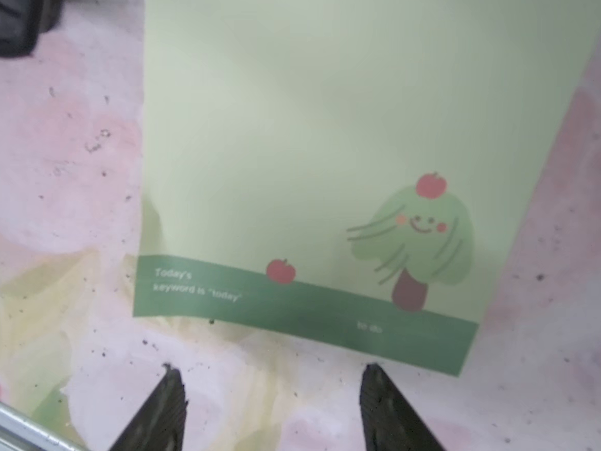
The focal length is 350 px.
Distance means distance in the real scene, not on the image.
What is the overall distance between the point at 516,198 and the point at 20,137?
14.1 centimetres

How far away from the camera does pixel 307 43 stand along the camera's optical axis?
0.082m

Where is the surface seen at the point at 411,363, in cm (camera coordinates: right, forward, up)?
(3.4, 11.8, -4.0)

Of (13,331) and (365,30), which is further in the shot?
(13,331)

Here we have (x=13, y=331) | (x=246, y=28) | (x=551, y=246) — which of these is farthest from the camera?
(x=13, y=331)

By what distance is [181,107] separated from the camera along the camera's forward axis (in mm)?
89

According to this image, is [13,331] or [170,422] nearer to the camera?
[170,422]

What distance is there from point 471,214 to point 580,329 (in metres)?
0.047

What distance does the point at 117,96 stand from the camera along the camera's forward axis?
0.290ft

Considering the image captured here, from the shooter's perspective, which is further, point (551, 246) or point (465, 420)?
point (465, 420)

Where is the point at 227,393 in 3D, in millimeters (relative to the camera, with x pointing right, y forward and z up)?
(-27, 128, -55)

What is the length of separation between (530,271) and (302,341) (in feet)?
0.225

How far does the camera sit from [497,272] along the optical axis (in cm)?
10.5

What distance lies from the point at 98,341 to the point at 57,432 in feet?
0.171

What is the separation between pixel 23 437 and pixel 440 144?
189 millimetres

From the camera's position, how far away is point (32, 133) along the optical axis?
0.306 feet

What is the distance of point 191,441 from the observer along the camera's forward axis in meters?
0.138

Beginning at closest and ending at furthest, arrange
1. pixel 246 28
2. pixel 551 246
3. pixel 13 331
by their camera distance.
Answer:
pixel 246 28 → pixel 551 246 → pixel 13 331

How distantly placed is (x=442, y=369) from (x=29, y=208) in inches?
5.50

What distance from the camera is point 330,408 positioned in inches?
5.01

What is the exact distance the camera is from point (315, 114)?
0.290 feet

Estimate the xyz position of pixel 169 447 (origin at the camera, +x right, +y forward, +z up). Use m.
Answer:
(-0.032, 0.084, -0.049)

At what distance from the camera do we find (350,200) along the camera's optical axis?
0.098m
